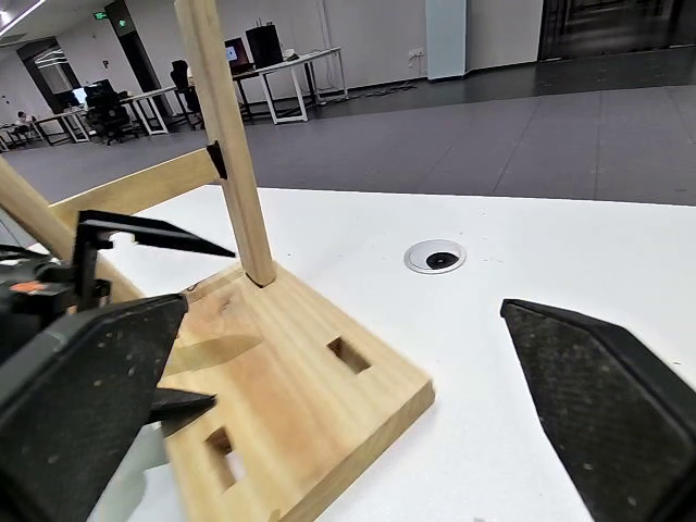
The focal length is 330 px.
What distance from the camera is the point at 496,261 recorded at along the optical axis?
300 millimetres

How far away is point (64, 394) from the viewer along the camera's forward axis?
0.181 ft

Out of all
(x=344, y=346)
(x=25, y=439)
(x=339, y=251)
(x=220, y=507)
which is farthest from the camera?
(x=339, y=251)

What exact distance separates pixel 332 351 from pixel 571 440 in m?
0.160

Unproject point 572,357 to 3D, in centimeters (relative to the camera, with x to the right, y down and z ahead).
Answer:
(4.7, 1.6, 6.9)

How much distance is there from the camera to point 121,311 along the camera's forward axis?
0.233ft

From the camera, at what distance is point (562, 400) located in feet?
0.235

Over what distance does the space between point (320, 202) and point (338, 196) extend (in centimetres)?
3.0

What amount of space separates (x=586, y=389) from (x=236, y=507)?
159 millimetres

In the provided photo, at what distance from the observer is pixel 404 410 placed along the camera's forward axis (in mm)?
181

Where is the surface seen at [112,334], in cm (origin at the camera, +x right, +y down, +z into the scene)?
(-4.8, 1.1, 6.7)

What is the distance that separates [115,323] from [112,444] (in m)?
0.024

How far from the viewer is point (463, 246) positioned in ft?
1.079

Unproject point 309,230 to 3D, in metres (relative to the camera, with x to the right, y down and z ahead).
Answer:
(-0.048, -0.066, 0.424)

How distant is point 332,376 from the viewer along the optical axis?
203mm

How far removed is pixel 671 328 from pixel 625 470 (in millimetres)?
227

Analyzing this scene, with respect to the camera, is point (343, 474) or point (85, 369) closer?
point (85, 369)

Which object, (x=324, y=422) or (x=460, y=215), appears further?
(x=460, y=215)

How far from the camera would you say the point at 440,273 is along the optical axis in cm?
30.1

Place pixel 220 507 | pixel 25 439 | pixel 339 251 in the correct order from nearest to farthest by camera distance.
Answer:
pixel 25 439 < pixel 220 507 < pixel 339 251

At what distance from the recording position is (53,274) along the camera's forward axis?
0.178 m

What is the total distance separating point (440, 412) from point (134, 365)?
166 mm

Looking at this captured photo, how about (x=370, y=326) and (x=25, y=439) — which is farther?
(x=370, y=326)
